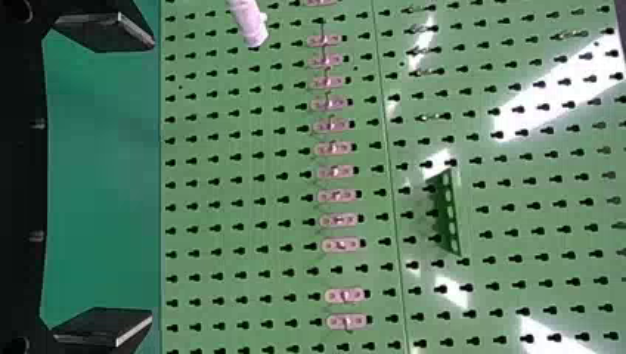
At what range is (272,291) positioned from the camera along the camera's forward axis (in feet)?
2.13

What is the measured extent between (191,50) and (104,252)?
476 millimetres

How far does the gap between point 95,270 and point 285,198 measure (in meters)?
0.36

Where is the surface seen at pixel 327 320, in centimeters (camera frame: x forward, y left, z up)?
(63.3, -2.5, -28.1)

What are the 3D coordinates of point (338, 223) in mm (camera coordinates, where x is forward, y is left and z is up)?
(645, -49, -88)

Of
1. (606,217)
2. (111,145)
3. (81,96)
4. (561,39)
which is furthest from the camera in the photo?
(561,39)

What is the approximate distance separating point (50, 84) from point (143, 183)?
0.24 m

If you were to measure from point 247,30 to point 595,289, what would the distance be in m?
0.77

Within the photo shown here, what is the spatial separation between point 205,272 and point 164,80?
17.51 inches

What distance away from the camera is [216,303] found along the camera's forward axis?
2.198 feet

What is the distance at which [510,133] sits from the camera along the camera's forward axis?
0.65 metres

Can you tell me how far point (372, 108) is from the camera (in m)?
0.68

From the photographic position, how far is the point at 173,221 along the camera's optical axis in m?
0.69

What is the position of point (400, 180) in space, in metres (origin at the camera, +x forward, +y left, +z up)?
(0.656, -0.177, -0.001)

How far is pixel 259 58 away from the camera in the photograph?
0.72m

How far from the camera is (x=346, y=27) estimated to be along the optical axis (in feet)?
2.33

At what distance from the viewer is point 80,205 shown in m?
0.48

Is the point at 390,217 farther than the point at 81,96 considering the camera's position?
Yes

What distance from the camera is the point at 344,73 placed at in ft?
2.28

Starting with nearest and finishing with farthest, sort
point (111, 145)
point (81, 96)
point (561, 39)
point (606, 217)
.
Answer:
1. point (81, 96)
2. point (111, 145)
3. point (606, 217)
4. point (561, 39)

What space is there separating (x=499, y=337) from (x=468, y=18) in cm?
66.6

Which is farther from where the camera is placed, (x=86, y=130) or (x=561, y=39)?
(x=561, y=39)

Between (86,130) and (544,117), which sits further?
(544,117)
